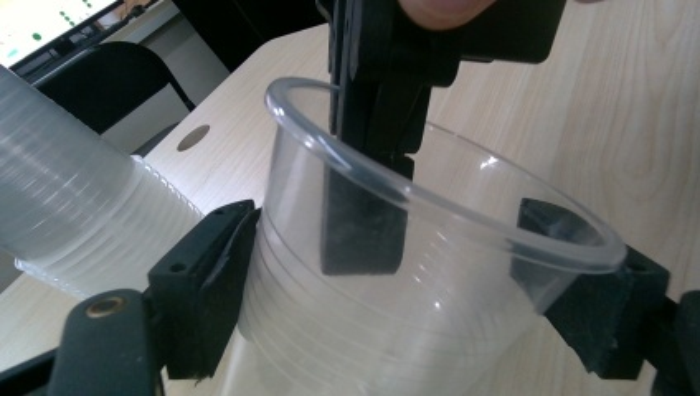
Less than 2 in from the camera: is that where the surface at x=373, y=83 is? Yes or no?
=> No
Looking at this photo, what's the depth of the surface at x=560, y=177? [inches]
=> 7.0 in
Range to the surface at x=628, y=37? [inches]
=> 8.8 in
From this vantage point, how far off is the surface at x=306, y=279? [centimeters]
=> 7.9 cm
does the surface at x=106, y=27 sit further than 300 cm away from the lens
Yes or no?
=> No
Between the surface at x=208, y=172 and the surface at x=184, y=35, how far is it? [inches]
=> 54.4 in
